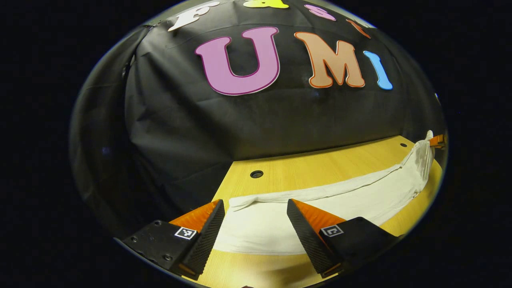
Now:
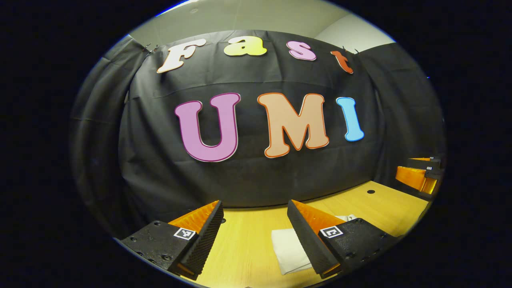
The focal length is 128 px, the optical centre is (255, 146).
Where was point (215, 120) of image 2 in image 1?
[249, 50]
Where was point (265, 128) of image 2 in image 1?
[306, 59]
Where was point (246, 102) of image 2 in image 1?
[281, 37]
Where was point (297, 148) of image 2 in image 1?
[339, 82]
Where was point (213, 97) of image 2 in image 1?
[245, 31]
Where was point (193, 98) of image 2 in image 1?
[217, 36]
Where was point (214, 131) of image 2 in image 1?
[249, 60]
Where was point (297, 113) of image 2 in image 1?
[334, 51]
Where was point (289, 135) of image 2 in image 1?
[331, 69]
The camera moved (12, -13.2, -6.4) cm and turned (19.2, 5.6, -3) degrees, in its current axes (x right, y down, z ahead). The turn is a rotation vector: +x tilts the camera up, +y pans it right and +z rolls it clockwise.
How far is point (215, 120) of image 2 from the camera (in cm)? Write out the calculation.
Same point in image 1: (249, 50)
Lens distortion: too large to triangulate
Depth ≈ 50.3 cm
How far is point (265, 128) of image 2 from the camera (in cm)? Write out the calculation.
Same point in image 1: (306, 59)
Lens distortion: too large to triangulate
Depth ≈ 51.5 cm
